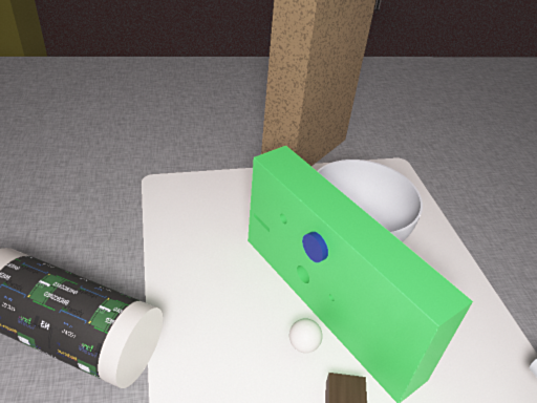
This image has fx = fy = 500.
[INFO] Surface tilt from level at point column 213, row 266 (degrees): 0 degrees
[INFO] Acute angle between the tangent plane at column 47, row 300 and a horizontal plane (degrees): 19 degrees
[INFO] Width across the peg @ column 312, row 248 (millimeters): 26 millimetres
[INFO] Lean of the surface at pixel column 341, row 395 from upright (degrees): 90 degrees
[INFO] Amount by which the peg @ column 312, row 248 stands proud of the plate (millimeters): 6 millimetres
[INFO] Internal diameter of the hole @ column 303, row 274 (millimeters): 18 millimetres
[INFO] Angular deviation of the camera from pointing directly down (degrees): 48 degrees
